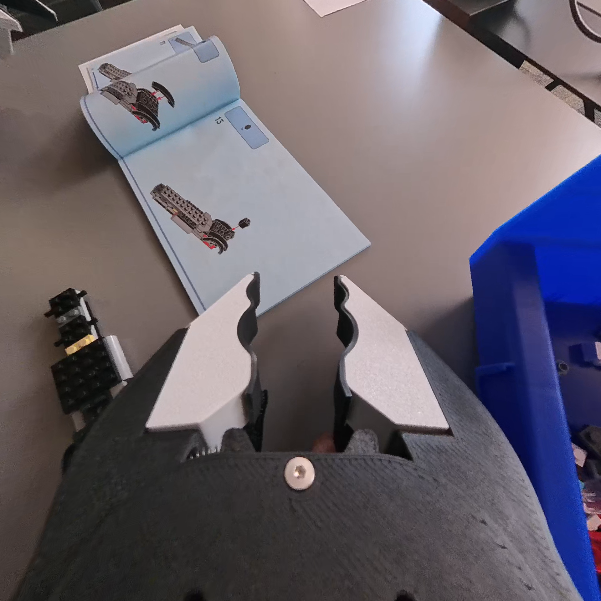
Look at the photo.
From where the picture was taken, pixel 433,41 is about 25.1 cm away.
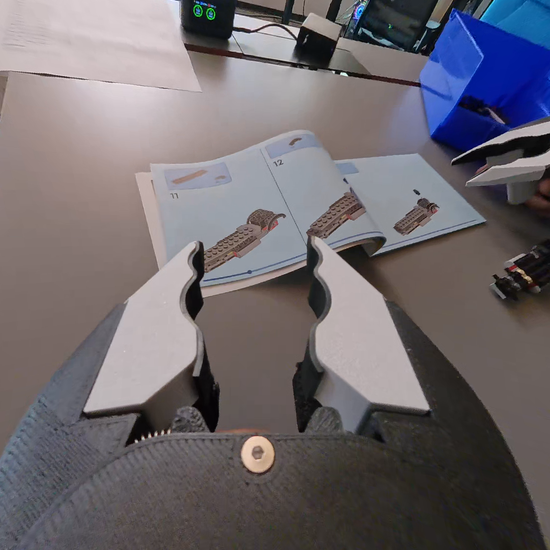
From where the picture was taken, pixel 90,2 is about 34.8 cm away.
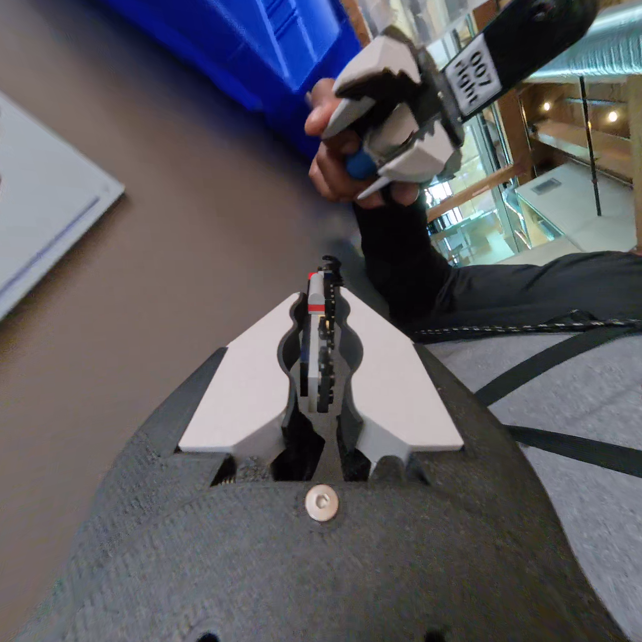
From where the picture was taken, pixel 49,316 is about 9.4 cm away.
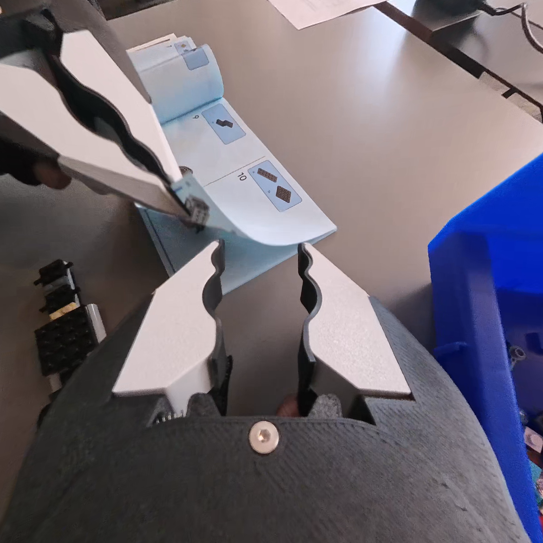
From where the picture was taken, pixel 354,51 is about 27.8 cm away.
